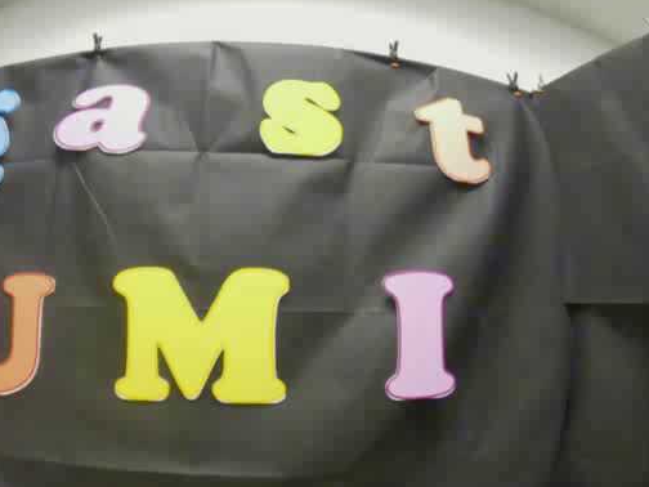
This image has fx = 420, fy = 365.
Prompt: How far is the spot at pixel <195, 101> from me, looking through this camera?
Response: 90.7 centimetres

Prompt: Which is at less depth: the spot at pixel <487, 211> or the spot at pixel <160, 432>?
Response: The spot at pixel <160, 432>

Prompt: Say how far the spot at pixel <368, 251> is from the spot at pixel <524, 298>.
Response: 39.7 centimetres

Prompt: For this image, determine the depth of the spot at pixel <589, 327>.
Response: 83.0 centimetres

